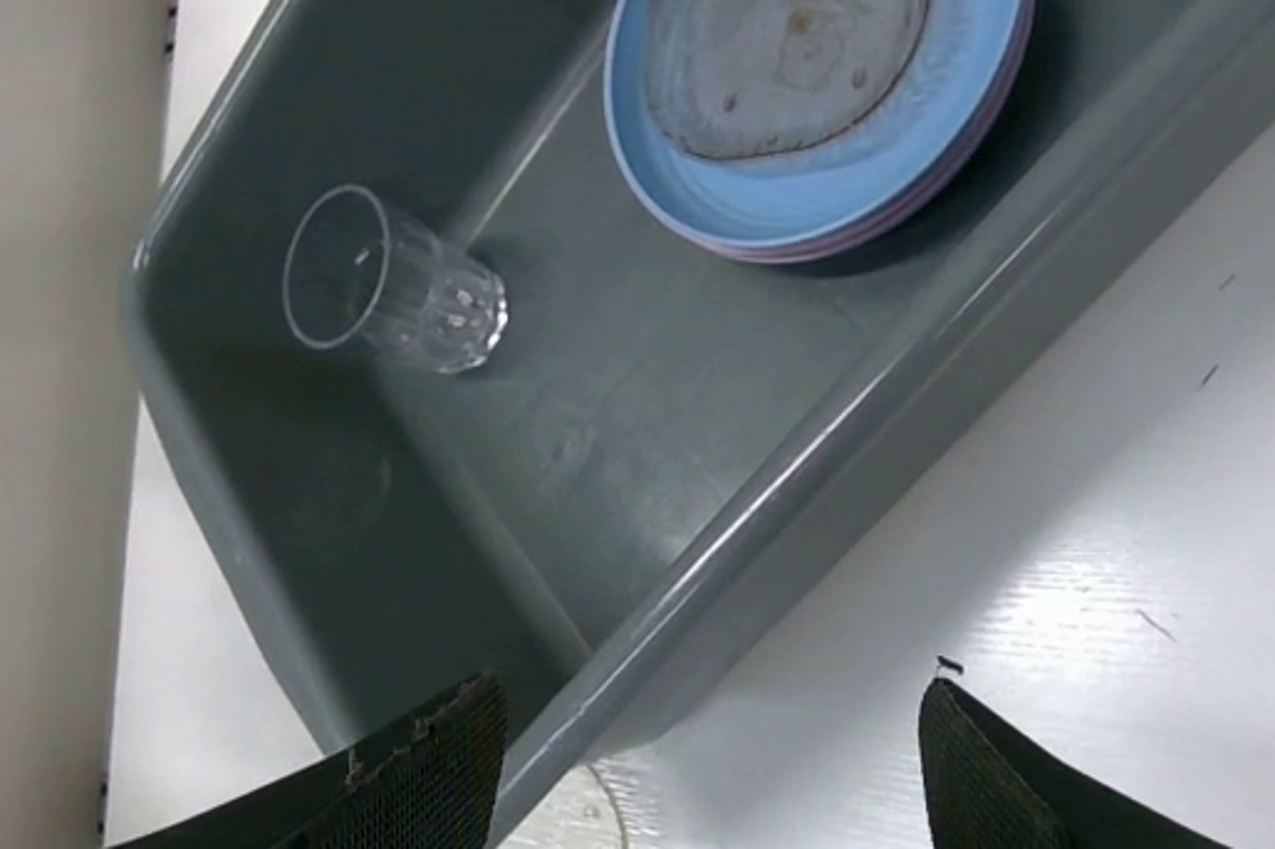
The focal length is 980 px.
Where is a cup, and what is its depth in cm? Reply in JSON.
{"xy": [375, 280], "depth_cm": 52.2}
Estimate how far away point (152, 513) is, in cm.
72.3
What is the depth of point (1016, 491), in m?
0.403
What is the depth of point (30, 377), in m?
0.740
